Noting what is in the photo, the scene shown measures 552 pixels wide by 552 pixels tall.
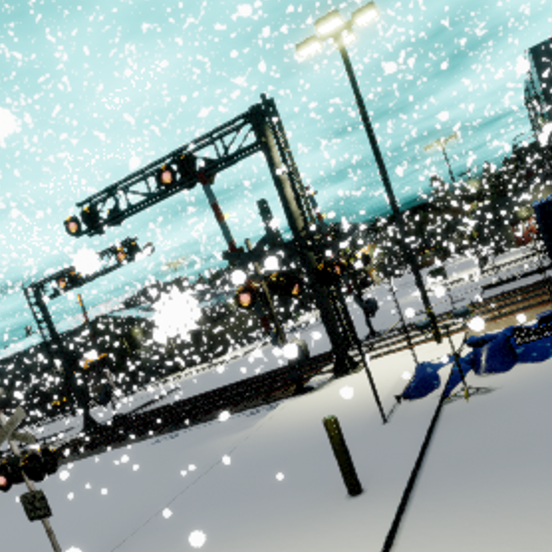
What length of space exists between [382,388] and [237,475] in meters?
5.39

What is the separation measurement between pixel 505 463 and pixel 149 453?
14.4 m

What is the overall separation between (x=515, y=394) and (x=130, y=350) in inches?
2189

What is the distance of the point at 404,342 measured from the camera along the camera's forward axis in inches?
930

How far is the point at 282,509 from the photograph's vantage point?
9.06 metres

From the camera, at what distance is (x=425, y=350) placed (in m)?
19.9

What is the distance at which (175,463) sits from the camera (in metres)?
17.0

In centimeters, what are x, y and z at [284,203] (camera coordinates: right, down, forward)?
(20, -206, 2100)

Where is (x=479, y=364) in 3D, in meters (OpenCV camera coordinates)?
(4.45, 2.07, 14.31)

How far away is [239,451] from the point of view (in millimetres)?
14345

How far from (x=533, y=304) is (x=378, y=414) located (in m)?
9.29

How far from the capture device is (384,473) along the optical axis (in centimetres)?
920

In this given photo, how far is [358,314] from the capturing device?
180ft

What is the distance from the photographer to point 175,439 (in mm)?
21379

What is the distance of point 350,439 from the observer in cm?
1192

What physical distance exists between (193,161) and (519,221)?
170 ft

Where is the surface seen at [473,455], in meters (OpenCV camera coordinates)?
(2.86, 2.66, 9.16)
